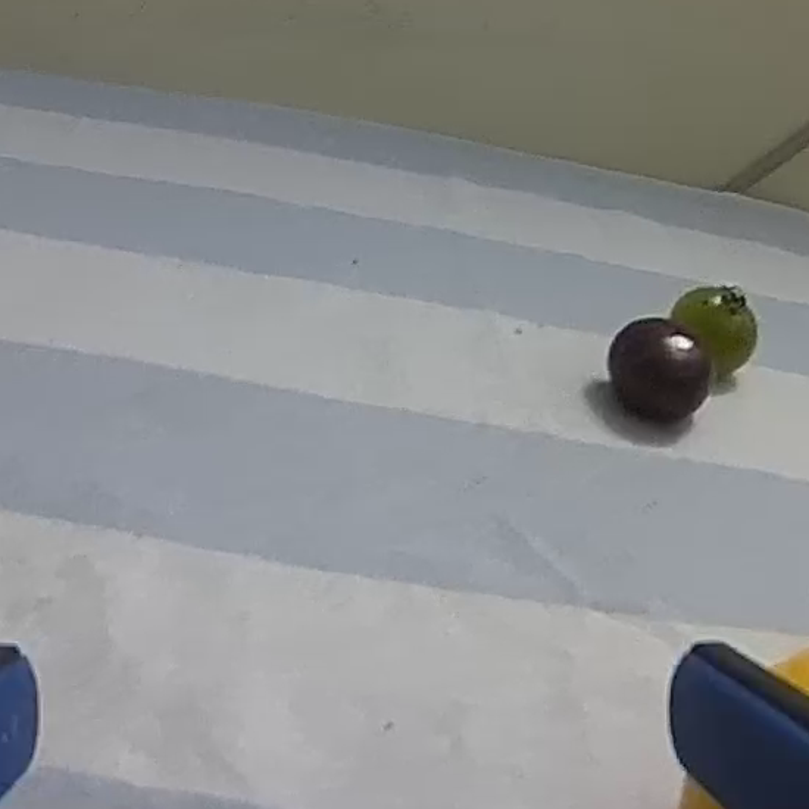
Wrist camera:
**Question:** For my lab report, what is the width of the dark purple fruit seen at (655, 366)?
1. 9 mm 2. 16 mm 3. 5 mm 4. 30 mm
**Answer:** 4

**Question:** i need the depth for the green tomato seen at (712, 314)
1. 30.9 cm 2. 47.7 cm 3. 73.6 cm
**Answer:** 1

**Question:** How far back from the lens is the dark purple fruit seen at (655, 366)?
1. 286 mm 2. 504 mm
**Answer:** 1

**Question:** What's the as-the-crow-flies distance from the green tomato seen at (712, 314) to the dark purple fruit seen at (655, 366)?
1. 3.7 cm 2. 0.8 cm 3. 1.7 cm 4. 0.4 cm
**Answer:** 1

